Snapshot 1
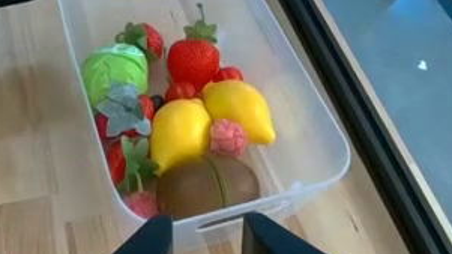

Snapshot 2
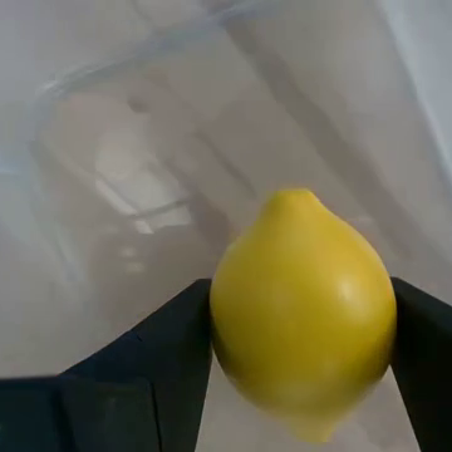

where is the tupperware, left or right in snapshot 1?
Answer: right
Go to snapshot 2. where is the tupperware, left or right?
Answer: left
